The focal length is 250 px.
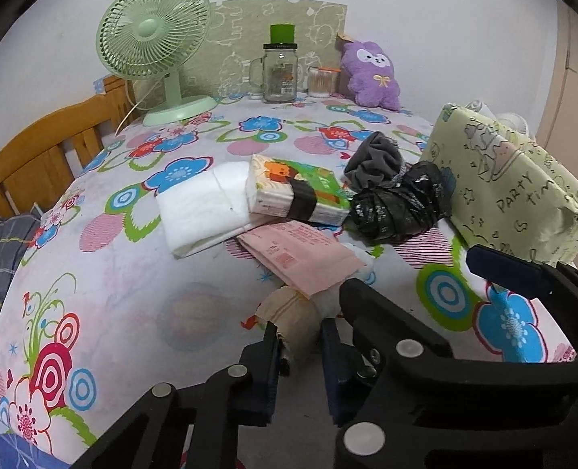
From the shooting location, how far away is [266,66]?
0.432 meters

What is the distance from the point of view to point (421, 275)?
0.512 ft

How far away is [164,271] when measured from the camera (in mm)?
158

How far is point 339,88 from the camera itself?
0.590m

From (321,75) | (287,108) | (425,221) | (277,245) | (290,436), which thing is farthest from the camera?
(321,75)

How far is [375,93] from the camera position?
0.484 metres

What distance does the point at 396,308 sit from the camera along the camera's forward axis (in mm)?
71

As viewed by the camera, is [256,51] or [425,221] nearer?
[425,221]

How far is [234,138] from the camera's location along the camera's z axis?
0.327 m

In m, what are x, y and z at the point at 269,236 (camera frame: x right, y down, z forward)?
(-0.013, 0.001, 0.161)

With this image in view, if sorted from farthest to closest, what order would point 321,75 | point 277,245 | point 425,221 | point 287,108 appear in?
1. point 321,75
2. point 287,108
3. point 425,221
4. point 277,245

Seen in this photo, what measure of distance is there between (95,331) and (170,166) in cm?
21.4

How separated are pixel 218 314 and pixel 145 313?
0.164 ft

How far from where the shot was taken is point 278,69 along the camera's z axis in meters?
0.434

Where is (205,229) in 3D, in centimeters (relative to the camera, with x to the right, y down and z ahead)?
(-5.8, -0.4, 16.7)

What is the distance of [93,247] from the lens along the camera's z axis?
0.577 feet

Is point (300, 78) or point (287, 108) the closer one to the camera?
point (287, 108)

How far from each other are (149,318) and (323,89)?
0.602 metres

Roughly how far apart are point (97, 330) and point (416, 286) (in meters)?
0.218

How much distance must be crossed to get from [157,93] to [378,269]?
0.682 m

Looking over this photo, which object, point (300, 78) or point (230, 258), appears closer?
point (230, 258)

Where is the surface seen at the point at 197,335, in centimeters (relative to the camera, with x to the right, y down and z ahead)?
(-5.2, 5.6, 12.5)

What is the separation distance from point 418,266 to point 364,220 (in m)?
0.054
